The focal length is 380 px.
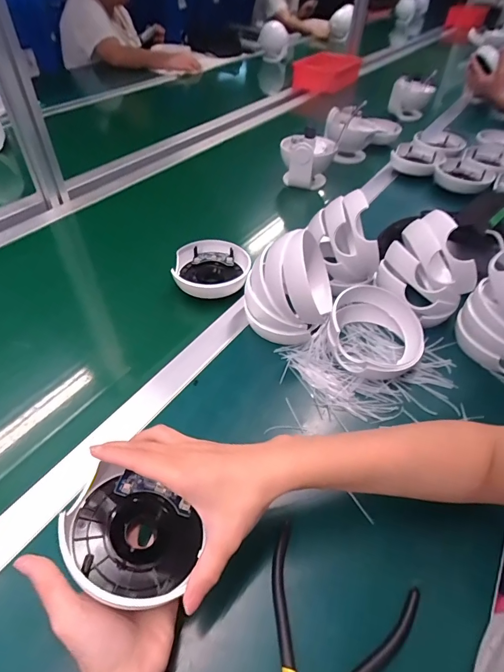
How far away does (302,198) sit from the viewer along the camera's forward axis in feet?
2.73

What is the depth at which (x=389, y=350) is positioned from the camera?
50.3 centimetres

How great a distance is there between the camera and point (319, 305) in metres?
0.51

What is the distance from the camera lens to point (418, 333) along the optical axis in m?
0.49

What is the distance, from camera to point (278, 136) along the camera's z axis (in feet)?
3.29

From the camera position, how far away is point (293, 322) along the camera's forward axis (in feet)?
1.54

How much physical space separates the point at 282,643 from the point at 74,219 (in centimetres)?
77.4

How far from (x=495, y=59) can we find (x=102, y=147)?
5.163ft

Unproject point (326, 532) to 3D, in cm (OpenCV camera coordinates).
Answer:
(6.9, 18.3, 35.2)

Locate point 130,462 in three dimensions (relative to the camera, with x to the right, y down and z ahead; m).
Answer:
(-0.089, 0.093, 0.277)

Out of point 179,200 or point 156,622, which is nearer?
point 156,622

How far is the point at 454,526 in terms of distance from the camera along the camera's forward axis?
0.33 meters

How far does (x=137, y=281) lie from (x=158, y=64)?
1033 mm

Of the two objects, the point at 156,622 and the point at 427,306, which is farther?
the point at 427,306

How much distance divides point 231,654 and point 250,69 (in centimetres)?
200.9

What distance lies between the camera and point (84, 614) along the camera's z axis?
237 mm

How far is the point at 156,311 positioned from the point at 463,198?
2.578 ft

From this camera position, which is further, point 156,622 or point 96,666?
point 156,622

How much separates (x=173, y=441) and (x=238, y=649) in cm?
16.1

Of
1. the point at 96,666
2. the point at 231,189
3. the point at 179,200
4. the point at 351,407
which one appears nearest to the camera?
the point at 96,666

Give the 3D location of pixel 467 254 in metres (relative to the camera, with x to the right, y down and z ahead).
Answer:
(0.362, -0.136, 0.648)

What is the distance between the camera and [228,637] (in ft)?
0.95

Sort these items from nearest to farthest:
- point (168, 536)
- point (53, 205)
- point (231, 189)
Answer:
point (168, 536), point (53, 205), point (231, 189)
